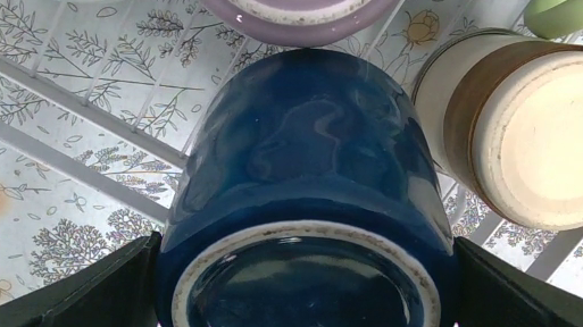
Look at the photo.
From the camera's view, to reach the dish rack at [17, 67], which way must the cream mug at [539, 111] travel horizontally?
left

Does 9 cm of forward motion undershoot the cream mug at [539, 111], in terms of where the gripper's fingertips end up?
no

